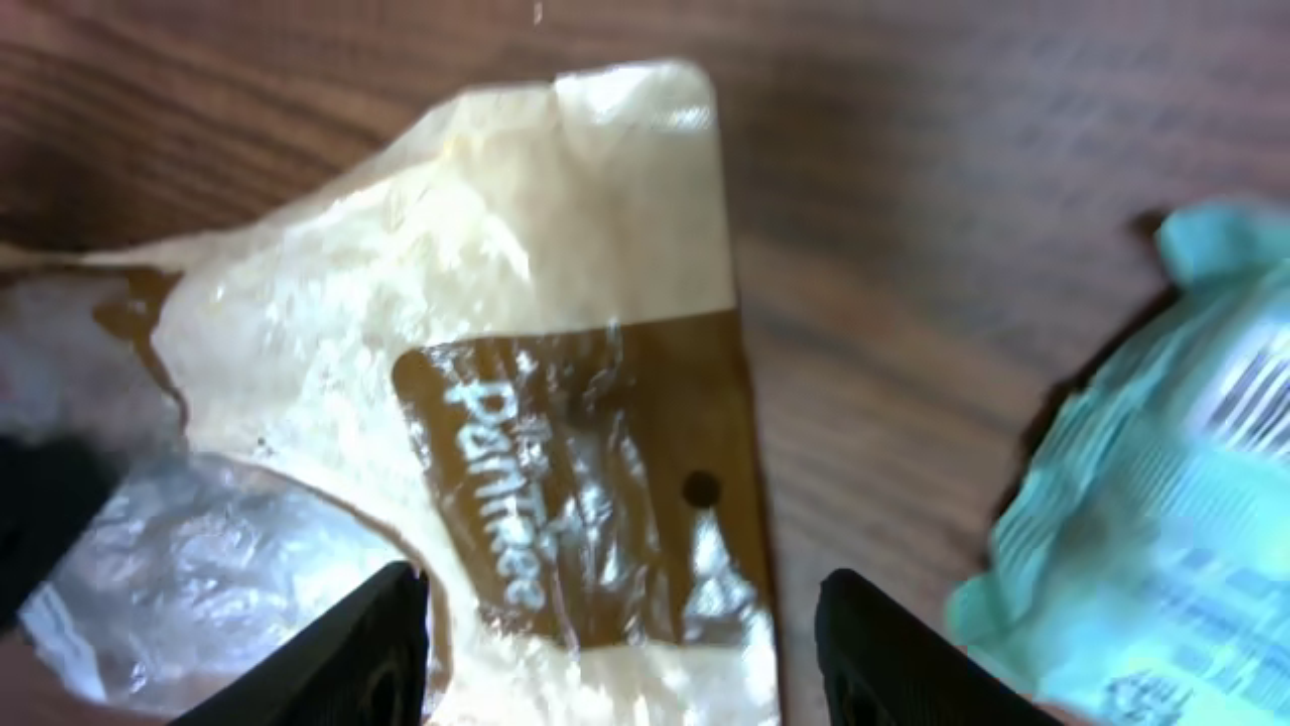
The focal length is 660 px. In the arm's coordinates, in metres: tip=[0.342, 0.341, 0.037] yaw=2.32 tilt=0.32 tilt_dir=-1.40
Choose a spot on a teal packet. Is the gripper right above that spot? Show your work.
Teal packet: pixel (1121, 616)
Spot straight below the gripper: (691, 485)
Gap right in the picture ~ 0.069 m
Gap up in the picture ~ -0.002 m
Picture right, in the arm's axes = (cos(yaw), sin(yaw)) = (cos(2.32), sin(2.32)) = (-0.681, 0.732)
Picture up, in the arm's axes = (-sin(yaw), cos(yaw)) = (-0.732, -0.681)
Move = gap right * picture right + gap up * picture up = 0.069 * (-0.681, 0.732) + (-0.002) * (-0.732, -0.681) = (-0.046, 0.052) m
New position = tip + move = (0.342, 0.341) + (-0.046, 0.052) = (0.296, 0.393) m
Length of the move = sqrt((-0.046)**2 + 0.052**2) = 0.069 m
Lined up (within 0.02 m)? 0.069 >= 0.02, so no
